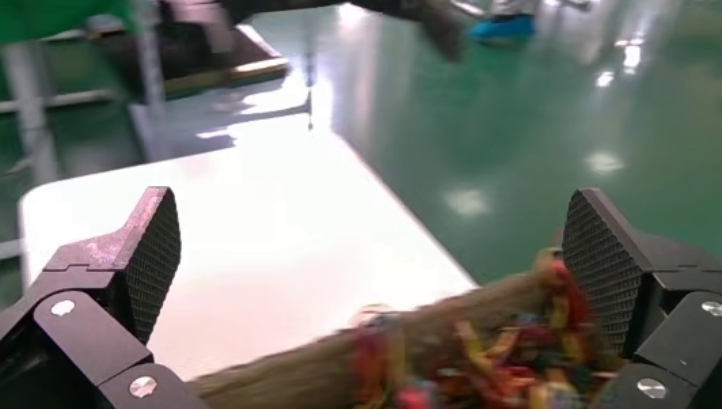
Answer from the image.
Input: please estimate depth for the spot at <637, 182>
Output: 225.5 cm
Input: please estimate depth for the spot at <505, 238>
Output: 195.9 cm
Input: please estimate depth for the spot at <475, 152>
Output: 238.1 cm
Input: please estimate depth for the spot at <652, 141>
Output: 248.7 cm
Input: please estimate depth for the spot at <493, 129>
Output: 253.6 cm
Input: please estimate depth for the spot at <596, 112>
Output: 269.7 cm
